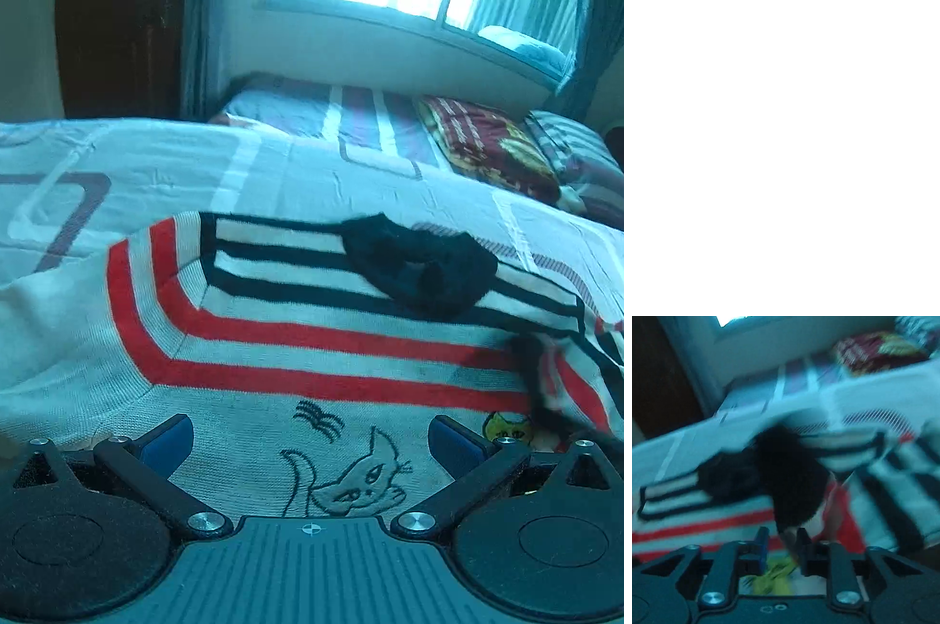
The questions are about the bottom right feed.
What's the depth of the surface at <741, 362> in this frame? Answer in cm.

Maybe 171.7 centimeters.

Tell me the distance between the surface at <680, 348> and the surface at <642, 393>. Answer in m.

Around 0.681 meters.

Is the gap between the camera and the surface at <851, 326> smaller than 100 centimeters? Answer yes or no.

No.

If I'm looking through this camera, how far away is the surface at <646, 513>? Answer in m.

The surface at <646, 513> sits about 0.312 meters away.

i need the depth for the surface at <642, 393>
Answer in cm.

It's 182.0 centimeters away.

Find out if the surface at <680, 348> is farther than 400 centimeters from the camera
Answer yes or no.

No.

